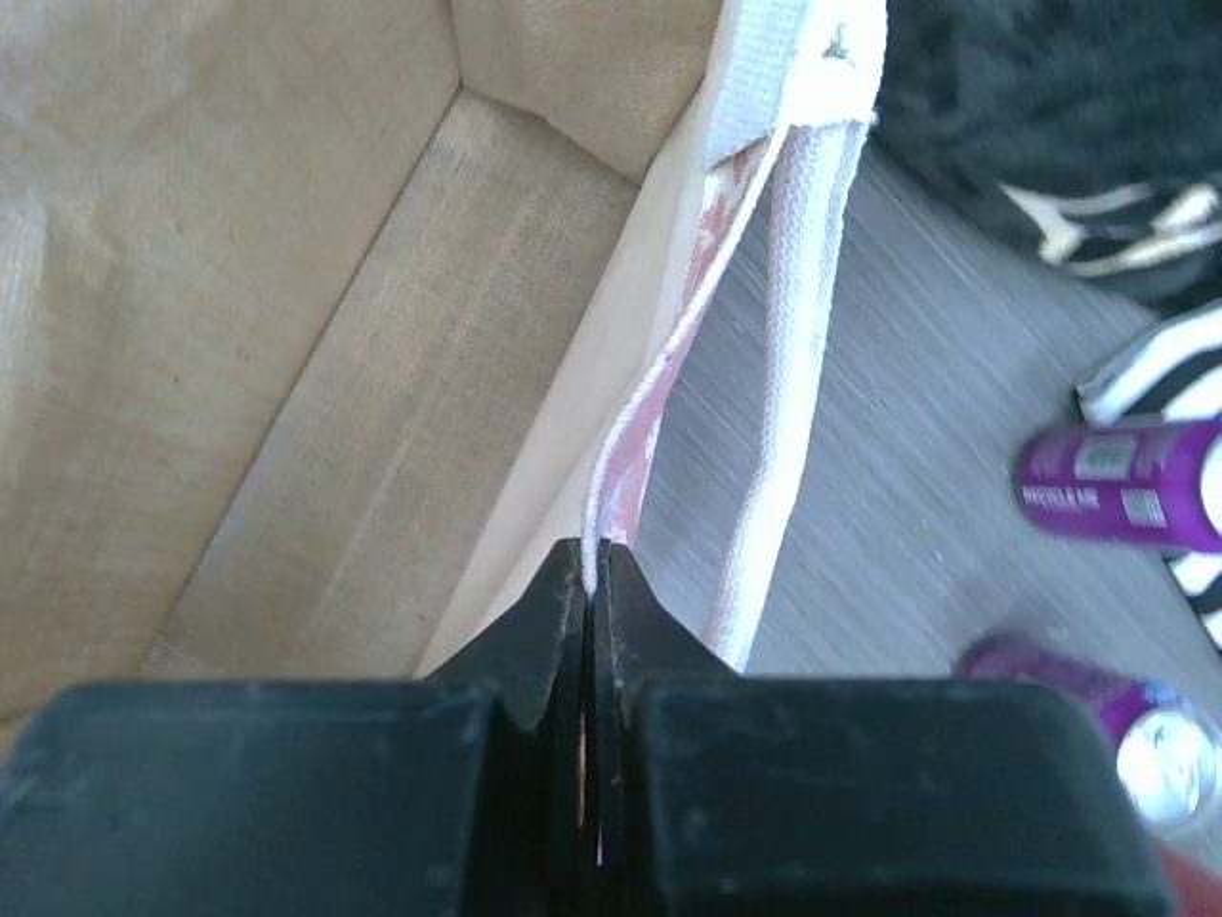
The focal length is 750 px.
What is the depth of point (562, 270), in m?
0.39
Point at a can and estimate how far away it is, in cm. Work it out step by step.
Pixel: (1138, 482)
Edges: (1118, 426), (1118, 539)
Size in pixels = 539 - 426 = 113 px
True size ~ 5.5 cm
Distance = focal length * true size / size in pixels = 750 * 5.5 / 113 = 36.5 cm
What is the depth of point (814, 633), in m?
0.41
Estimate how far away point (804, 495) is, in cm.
41.1
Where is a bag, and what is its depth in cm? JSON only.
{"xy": [350, 272], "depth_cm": 36.9}
